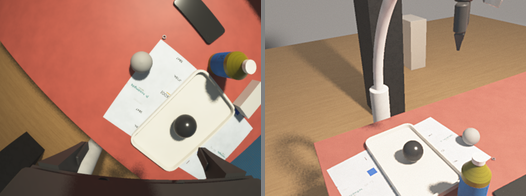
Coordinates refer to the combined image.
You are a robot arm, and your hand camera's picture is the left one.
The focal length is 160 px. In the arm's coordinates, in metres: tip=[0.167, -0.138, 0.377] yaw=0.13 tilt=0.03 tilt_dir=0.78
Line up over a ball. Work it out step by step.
Ball: at (141, 62)
Where the gripper would land: (143, 86)
Offset right in the picture: about -0.007 m
Offset up in the picture: about 0.064 m
Picture right, in the arm's axes = (cos(yaw), sin(yaw)) = (cos(0.13), sin(0.13)) = (0.992, 0.130)
Picture up, in the arm's axes = (-sin(yaw), cos(yaw)) = (-0.130, 0.992)
Move = offset right * picture right + offset up * picture up = -0.007 * (0.992, 0.130) + 0.064 * (-0.130, 0.992) = (-0.015, 0.063) m
Goal = tip + move = (0.167, -0.138) + (-0.015, 0.063) = (0.152, -0.075) m
Distance to move = sqrt((-0.015)^2 + 0.063^2) = 0.065 m
Lined up before the move (within 0.02 m)? 0.065 >= 0.02, so no
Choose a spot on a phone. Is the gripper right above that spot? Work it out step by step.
Phone: at (200, 18)
Where the gripper would land: (143, 86)
Offset right in the picture: about 0.148 m
Offset up in the picture: about 0.208 m
Picture right, in the arm's axes = (cos(yaw), sin(yaw)) = (cos(0.13), sin(0.13)) = (0.992, 0.130)
Picture up, in the arm's axes = (-sin(yaw), cos(yaw)) = (-0.130, 0.992)
Move = offset right * picture right + offset up * picture up = 0.148 * (0.992, 0.130) + 0.208 * (-0.130, 0.992) = (0.120, 0.226) m
Goal = tip + move = (0.167, -0.138) + (0.120, 0.226) = (0.287, 0.088) m
Distance to move = sqrt(0.120^2 + 0.226^2) = 0.256 m
Lined up (within 0.02 m)? 0.256 >= 0.02, so no
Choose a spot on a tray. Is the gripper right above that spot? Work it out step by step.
Tray: at (192, 102)
Where the gripper would land: (143, 86)
Offset right in the picture: about 0.144 m
Offset up in the picture: about -0.037 m
Picture right, in the arm's axes = (cos(yaw), sin(yaw)) = (cos(0.13), sin(0.13)) = (0.992, 0.130)
Picture up, in the arm's axes = (-sin(yaw), cos(yaw)) = (-0.130, 0.992)
Move = offset right * picture right + offset up * picture up = 0.144 * (0.992, 0.130) + (-0.037) * (-0.130, 0.992) = (0.148, -0.018) m
Goal = tip + move = (0.167, -0.138) + (0.148, -0.018) = (0.315, -0.156) m
Distance to move = sqrt(0.148^2 + (-0.018)^2) = 0.149 m
Lined up (within 0.02 m)? 0.149 >= 0.02, so no
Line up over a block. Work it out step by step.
Block: at (250, 98)
Where the gripper would land: (143, 86)
Offset right in the picture: about 0.320 m
Offset up in the picture: about -0.001 m
Picture right, in the arm's axes = (cos(yaw), sin(yaw)) = (cos(0.13), sin(0.13)) = (0.992, 0.130)
Picture up, in the arm's axes = (-sin(yaw), cos(yaw)) = (-0.130, 0.992)
Move = offset right * picture right + offset up * picture up = 0.320 * (0.992, 0.130) + (-0.001) * (-0.130, 0.992) = (0.318, 0.041) m
Goal = tip + move = (0.167, -0.138) + (0.318, 0.041) = (0.485, -0.097) m
Distance to move = sqrt(0.318^2 + 0.041^2) = 0.321 m
Lined up before the move (within 0.02 m)? 0.321 >= 0.02, so no
